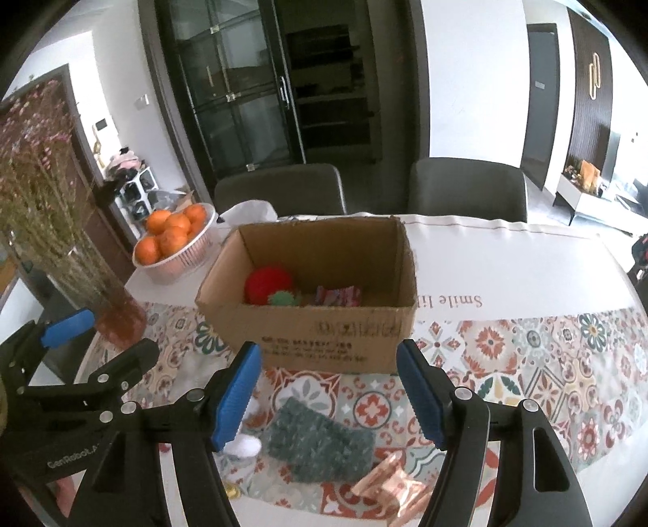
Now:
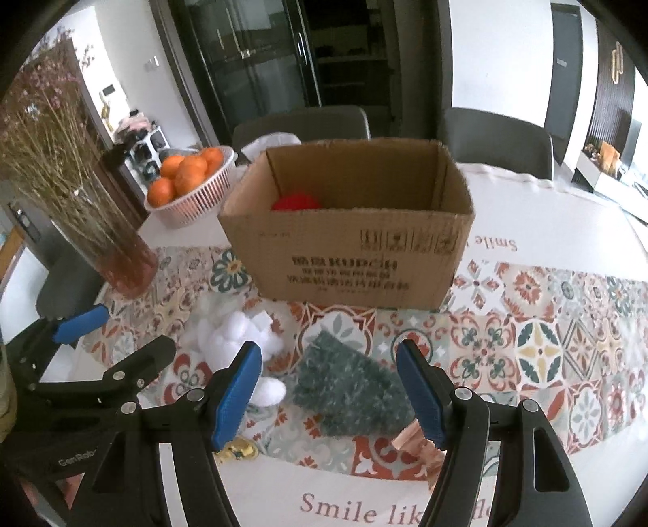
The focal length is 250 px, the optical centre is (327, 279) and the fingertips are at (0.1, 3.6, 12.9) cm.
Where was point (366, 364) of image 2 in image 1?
[328, 425]
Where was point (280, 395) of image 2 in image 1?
[256, 449]
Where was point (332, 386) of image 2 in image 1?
[299, 443]
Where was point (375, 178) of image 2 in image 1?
[339, 253]
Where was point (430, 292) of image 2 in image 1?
[385, 362]
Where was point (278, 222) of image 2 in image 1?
[244, 312]
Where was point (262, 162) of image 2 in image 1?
[235, 240]
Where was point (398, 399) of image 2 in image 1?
[356, 454]
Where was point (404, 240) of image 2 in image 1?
[353, 328]
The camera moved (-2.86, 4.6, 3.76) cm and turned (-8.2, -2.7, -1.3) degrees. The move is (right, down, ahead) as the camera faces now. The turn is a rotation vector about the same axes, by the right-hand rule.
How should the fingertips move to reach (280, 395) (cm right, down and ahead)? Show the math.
Match in image 1: (256, 449)
Lens distortion: too large to triangulate
Depth by eye ≈ 22.6 cm
Right of the camera ≈ -4.6 cm
Down from the camera ≈ 11.5 cm
Offset = (right, down, depth) - fingertips = (-4.6, 11.5, 22.6) - (0.1, 3.6, 12.9) = (-4.7, 7.9, 9.7) cm
Is that point where the fingertips would close? no
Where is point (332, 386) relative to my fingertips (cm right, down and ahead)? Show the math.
Match in image 1: (299, 443)
Lens distortion: too large to triangulate
Depth by eye ≈ 23.1 cm
Right of the camera ≈ 0.5 cm
Down from the camera ≈ 10.5 cm
Offset = (right, down, depth) - fingertips = (0.5, 10.5, 23.1) - (0.1, 3.6, 12.9) = (0.4, 6.9, 10.2) cm
Is that point where the fingertips would close? no
